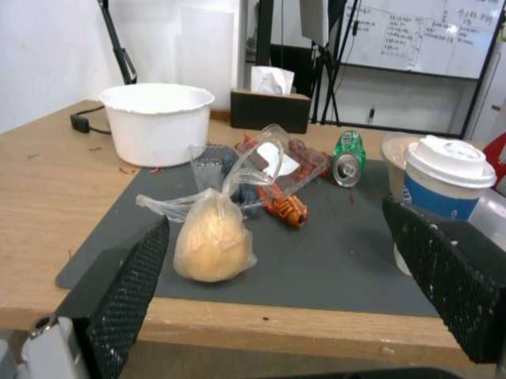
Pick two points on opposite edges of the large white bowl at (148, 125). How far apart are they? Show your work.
Actual span ≈ 18.4 cm
Endpoints: (109, 125), (207, 125)
Span in pixels = 207 - 109 = 98 px
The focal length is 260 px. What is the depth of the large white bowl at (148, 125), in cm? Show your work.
Distance = focal length · actual span / span in pixels = 260 · 18.4 / 98 = 48.8 cm
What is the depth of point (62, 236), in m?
0.34
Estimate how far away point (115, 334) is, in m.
0.08
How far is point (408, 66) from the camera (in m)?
2.42
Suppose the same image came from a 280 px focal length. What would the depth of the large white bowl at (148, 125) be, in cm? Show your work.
Distance = focal length · actual span / span in pixels = 280 · 18.4 / 98 = 52.6 cm
